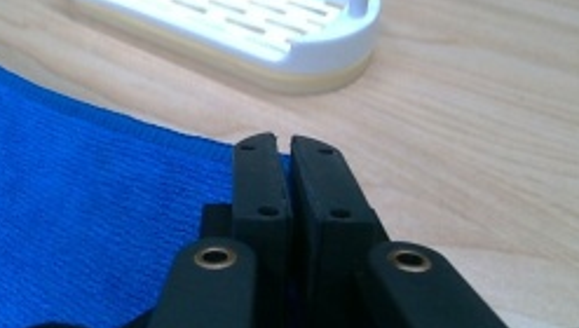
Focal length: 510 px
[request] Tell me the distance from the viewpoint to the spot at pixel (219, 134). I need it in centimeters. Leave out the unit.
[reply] 19.6
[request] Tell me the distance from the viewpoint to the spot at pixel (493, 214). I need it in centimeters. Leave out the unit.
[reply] 17.7
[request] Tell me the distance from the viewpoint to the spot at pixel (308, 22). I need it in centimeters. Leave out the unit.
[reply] 22.7
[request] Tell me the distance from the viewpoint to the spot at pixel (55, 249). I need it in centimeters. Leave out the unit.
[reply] 14.0
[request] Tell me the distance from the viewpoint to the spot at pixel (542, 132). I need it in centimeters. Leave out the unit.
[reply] 20.4
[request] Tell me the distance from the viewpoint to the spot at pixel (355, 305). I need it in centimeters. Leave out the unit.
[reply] 7.6
